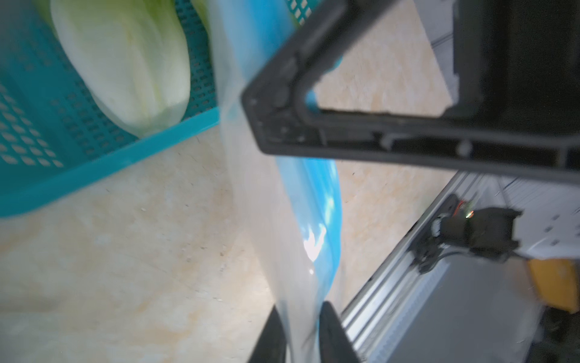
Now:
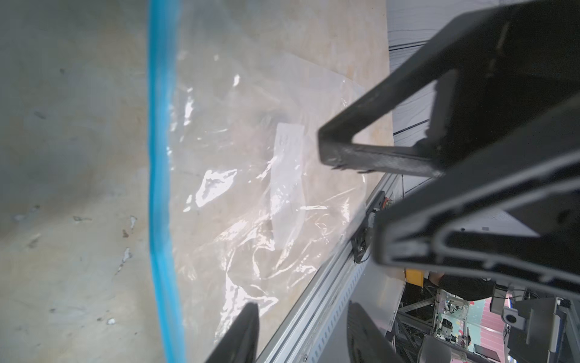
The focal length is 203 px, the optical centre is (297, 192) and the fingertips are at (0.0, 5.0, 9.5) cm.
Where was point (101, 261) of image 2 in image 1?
[212, 268]
